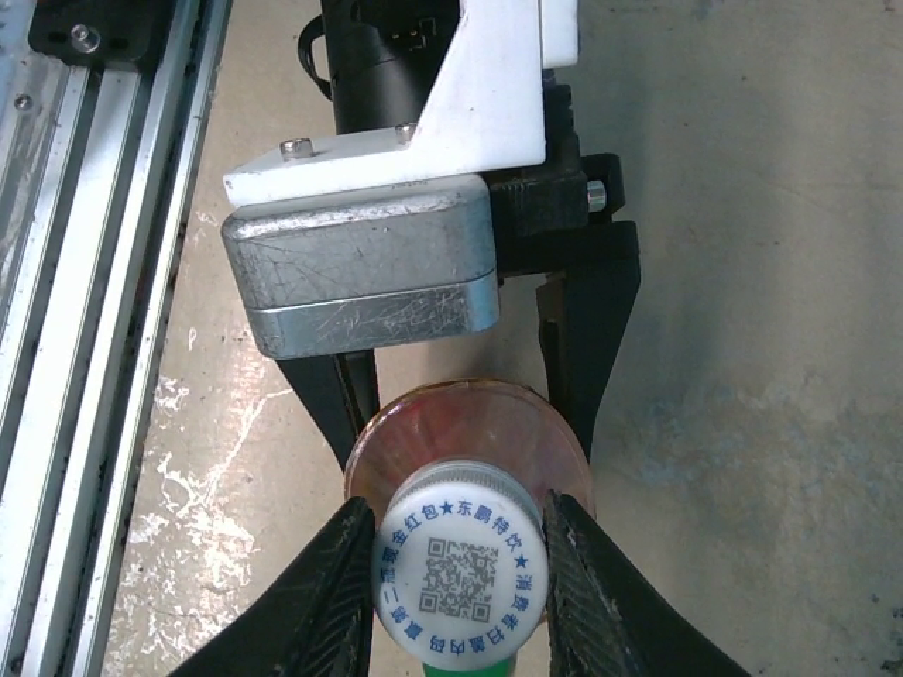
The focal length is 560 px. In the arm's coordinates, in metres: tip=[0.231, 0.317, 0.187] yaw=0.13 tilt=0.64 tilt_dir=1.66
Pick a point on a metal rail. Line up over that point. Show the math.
Metal rail: pixel (85, 282)
Going straight down, the gripper lands at: (460, 523)
Error right in the image ≈ -0.195 m
Error up in the image ≈ 0.093 m
Image right, in the arm's axes = (cos(yaw), sin(yaw)) = (cos(0.13), sin(0.13)) = (0.992, 0.130)
Image up, in the arm's axes = (-sin(yaw), cos(yaw)) = (-0.130, 0.992)
Move = error right × image right + error up × image up = -0.195 × (0.992, 0.130) + 0.093 × (-0.130, 0.992) = (-0.206, 0.067) m
Goal = tip + move = (0.231, 0.317) + (-0.206, 0.067) = (0.025, 0.384) m
Distance to move = √((-0.206)² + 0.067²) = 0.217 m
Lined up before moving (within 0.02 m)? 0.217 ≥ 0.02, so no
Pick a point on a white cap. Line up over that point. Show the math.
White cap: pixel (459, 576)
Going straight down, the gripper lands at: (460, 523)
Error right in the image ≈ 0.000 m
Error up in the image ≈ -0.007 m
Image right, in the arm's axes = (cos(yaw), sin(yaw)) = (cos(0.13), sin(0.13)) = (0.992, 0.130)
Image up, in the arm's axes = (-sin(yaw), cos(yaw)) = (-0.130, 0.992)
Move = error right × image right + error up × image up = 0.000 × (0.992, 0.130) + (-0.007) × (-0.130, 0.992) = (0.001, -0.007) m
Goal = tip + move = (0.231, 0.317) + (0.001, -0.007) = (0.232, 0.310) m
Distance to move = √(0.001² + (-0.007)²) = 0.007 m
Lined up before moving (within 0.02 m)? 0.007 < 0.02, so yes
